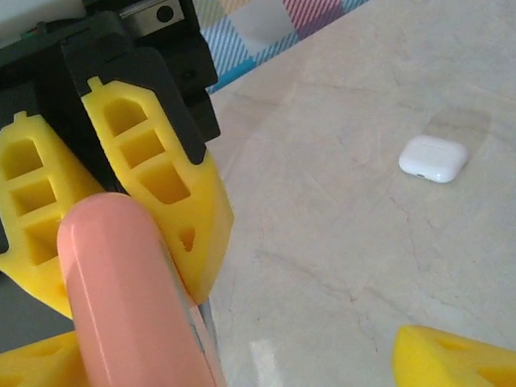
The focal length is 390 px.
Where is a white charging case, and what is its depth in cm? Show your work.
Location: (438, 160)
Endpoints: (427, 179), (439, 138)
Span in pixels = sqrt((439 - 427)**2 + (179 - 138)**2) = 43 px
Actual span ~ 4.4 cm
Depth = focal length * actual span / span in pixels = 390 * 4.4 / 43 = 39.9 cm
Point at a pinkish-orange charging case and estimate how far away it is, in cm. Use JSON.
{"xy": [146, 346], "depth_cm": 7.1}
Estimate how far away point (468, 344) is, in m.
0.078
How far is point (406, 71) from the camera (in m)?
0.484
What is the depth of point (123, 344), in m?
0.071
